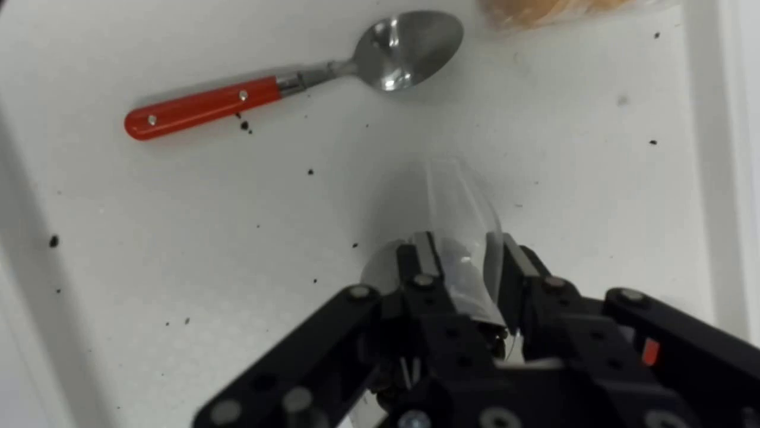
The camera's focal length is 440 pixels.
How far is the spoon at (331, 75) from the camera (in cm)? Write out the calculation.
True span ≈ 18.6 cm
Edge pixels: (151, 139), (463, 29)
Span in pixels = √((463 - 151)² + (139 - 29)²) = 331 px
Depth = focal length · true span / span in pixels = 440 · 18.6 / 331 = 24.7 cm
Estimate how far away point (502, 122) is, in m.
0.278
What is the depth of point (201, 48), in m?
0.245
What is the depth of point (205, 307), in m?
0.269
